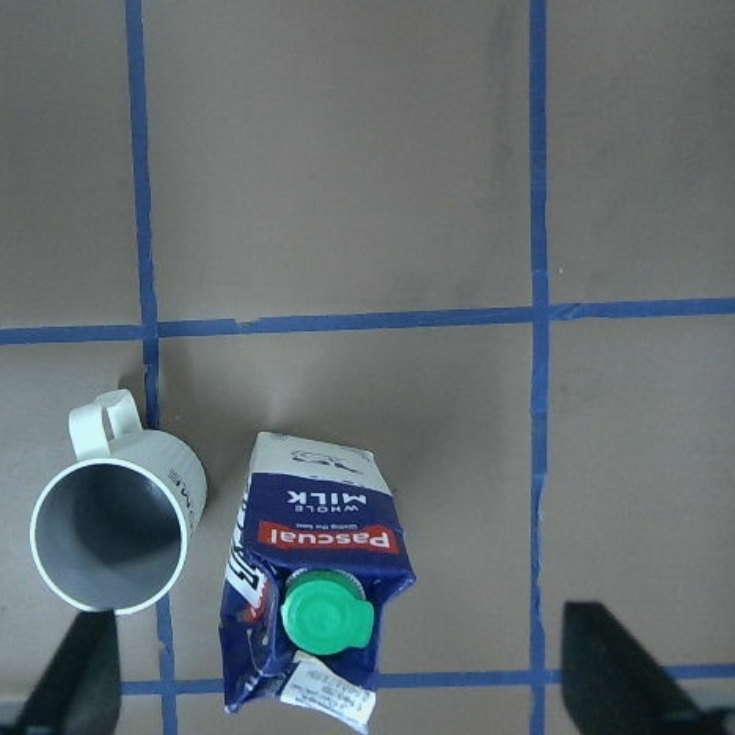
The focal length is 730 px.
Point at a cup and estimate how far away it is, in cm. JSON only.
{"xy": [115, 519], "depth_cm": 47.0}
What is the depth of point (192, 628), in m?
0.484
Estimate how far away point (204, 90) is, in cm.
44.7
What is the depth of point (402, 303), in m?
0.458
